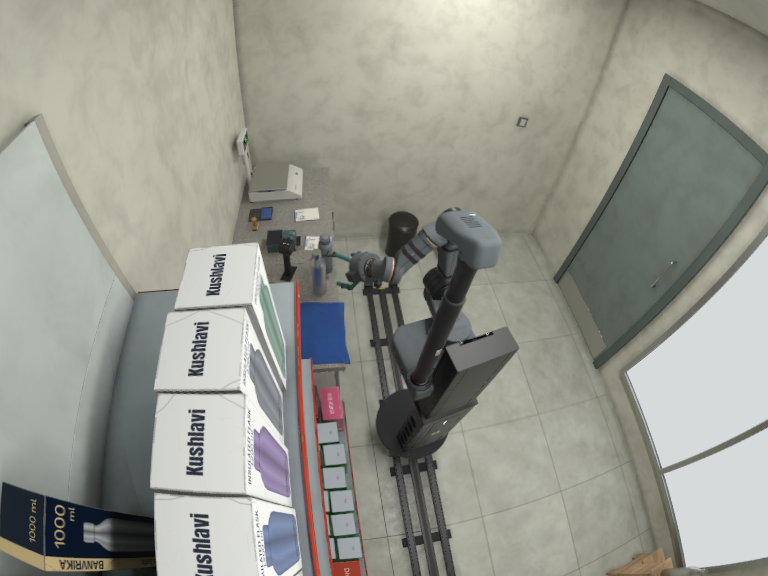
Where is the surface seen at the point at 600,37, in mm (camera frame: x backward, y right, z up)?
(-1786, 1605, 1857)

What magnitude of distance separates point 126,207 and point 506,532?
8.114 ft

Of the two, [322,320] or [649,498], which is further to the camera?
[649,498]

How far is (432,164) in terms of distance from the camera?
104.17 inches

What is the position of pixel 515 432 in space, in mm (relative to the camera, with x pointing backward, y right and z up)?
(-2171, 907, -997)

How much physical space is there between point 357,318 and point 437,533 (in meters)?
1.620

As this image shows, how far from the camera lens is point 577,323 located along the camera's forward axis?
109.26 inches

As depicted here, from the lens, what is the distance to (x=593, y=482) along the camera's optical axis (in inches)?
76.10

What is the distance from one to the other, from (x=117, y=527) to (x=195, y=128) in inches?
54.87

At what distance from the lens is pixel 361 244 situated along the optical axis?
3.121m

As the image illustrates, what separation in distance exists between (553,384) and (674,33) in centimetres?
268.9

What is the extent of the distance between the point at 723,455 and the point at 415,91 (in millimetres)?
3090

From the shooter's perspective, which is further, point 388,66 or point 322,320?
point 388,66

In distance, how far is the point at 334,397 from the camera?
1268 millimetres

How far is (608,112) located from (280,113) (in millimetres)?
2439

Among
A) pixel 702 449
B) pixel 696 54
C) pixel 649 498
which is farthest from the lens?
pixel 649 498

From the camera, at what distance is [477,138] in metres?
2.491

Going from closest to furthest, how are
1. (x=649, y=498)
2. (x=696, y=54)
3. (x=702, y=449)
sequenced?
(x=696, y=54) < (x=702, y=449) < (x=649, y=498)

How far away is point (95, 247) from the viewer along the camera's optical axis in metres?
0.552

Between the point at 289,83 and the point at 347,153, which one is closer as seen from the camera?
the point at 289,83

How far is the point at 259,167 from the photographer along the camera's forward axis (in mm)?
2125

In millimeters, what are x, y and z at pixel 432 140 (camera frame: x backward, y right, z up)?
(-2467, 364, 1108)

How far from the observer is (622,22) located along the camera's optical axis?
164.3 centimetres
